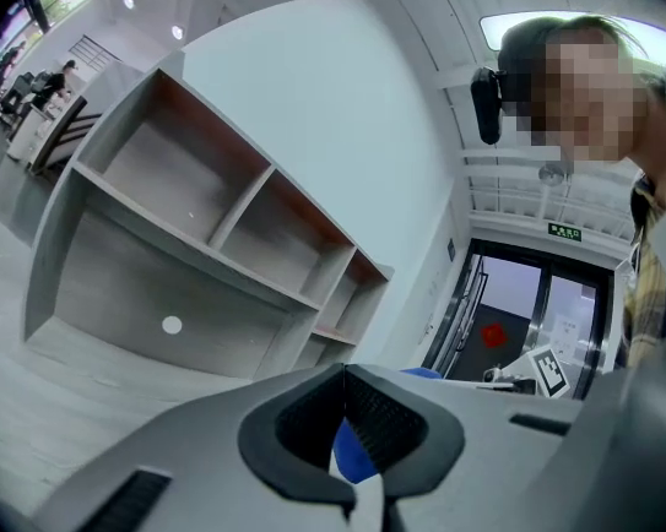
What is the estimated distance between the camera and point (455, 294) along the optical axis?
6.638 feet

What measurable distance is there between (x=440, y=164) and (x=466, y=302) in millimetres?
1910

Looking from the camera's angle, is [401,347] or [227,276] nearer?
[227,276]

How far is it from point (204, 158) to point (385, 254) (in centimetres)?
80.4

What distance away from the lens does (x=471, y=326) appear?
2.329 m

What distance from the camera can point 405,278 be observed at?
3.556 ft

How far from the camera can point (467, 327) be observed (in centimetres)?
230.2

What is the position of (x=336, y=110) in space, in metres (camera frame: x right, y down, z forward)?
(0.005, -0.554, 0.559)

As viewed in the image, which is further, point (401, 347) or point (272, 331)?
point (401, 347)

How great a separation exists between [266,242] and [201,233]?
171 mm

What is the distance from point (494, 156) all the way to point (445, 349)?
7.666ft

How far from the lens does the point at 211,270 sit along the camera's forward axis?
418 millimetres

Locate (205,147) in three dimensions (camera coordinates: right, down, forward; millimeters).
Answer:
(-304, -284, 359)

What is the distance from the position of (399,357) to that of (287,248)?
1330 millimetres

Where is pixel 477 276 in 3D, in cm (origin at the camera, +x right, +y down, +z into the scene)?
(208.1, 12.3, 222.4)

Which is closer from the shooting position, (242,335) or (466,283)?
(242,335)

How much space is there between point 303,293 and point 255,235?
0.760ft

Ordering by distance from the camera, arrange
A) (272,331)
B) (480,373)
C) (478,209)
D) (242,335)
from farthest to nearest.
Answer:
(480,373), (478,209), (272,331), (242,335)

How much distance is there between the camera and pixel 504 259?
77.28 inches

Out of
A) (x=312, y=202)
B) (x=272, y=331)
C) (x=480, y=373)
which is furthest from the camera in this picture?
(x=480, y=373)

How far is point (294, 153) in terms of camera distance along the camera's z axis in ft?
1.682

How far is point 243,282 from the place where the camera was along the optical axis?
1.558 ft

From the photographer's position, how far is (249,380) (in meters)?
0.531
